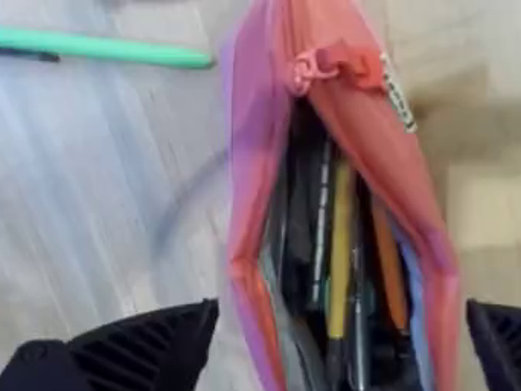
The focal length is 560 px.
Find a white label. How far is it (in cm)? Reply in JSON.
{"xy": [396, 96], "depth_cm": 24.2}
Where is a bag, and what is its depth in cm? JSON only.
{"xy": [342, 256], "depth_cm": 28.6}
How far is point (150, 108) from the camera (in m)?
0.30
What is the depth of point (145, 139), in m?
0.31
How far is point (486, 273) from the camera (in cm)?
32.4
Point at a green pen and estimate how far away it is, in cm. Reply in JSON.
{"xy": [6, 40], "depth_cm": 29.0}
